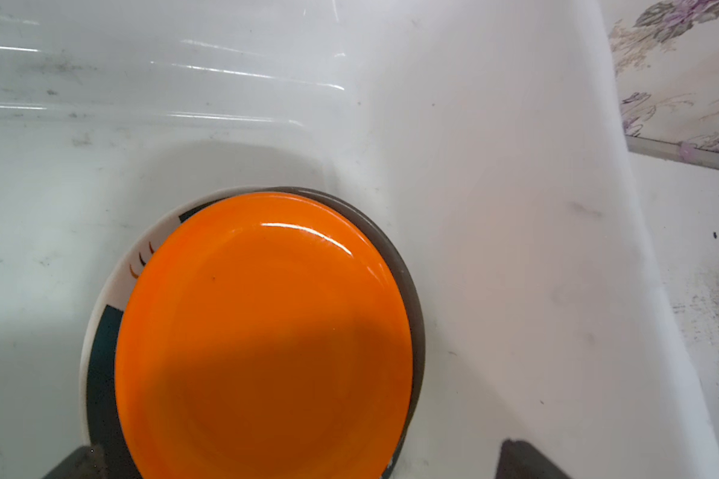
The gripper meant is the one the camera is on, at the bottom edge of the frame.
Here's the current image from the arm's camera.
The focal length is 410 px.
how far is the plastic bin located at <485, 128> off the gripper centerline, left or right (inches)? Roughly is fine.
right by 4 in
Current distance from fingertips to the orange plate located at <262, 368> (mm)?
108 mm
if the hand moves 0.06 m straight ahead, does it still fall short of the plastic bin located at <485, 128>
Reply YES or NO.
YES
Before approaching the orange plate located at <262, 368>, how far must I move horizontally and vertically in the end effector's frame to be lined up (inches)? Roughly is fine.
left by 1 in, then down by 2 in
